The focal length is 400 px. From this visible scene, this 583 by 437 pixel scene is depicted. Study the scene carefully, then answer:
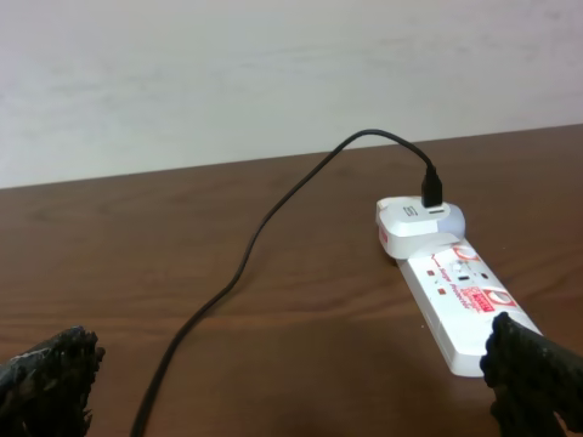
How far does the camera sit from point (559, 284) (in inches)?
13.15

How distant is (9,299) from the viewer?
1.280 ft

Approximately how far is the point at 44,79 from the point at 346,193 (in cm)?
44.6

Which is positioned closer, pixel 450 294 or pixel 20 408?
pixel 20 408

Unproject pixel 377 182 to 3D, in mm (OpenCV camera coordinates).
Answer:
(112, -47, 520)

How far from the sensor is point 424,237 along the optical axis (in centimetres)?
33.0

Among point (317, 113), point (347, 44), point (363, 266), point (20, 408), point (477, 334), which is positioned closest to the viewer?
point (20, 408)

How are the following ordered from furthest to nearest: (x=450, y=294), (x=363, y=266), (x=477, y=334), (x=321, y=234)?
(x=321, y=234) → (x=363, y=266) → (x=450, y=294) → (x=477, y=334)

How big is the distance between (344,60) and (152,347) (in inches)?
17.56

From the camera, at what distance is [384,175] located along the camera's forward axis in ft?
1.75

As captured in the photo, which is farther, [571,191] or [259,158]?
[259,158]

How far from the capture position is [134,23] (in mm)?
509

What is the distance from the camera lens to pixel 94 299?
1.242 ft

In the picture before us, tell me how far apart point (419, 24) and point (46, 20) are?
0.49m

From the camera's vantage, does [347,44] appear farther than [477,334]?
Yes

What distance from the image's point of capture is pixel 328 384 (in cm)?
27.5

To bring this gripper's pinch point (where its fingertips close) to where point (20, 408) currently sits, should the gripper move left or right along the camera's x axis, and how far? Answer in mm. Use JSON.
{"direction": "left", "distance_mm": 44}

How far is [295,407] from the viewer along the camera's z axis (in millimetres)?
263

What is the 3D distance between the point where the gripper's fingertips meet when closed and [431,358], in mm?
226

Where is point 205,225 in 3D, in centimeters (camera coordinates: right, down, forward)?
(-10.3, 0.8, 47.2)

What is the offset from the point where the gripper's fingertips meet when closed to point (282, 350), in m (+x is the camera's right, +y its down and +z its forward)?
(-0.004, 0.067, 0.210)

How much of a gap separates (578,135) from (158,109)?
0.61 m

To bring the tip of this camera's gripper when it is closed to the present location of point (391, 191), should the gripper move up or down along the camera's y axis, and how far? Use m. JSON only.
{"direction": "up", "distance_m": 0.069}

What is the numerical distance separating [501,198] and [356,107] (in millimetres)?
243

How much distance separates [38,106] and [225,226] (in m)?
0.34

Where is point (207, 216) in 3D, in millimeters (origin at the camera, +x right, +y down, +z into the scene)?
(-105, -2, 488)

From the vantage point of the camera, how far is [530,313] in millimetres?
311
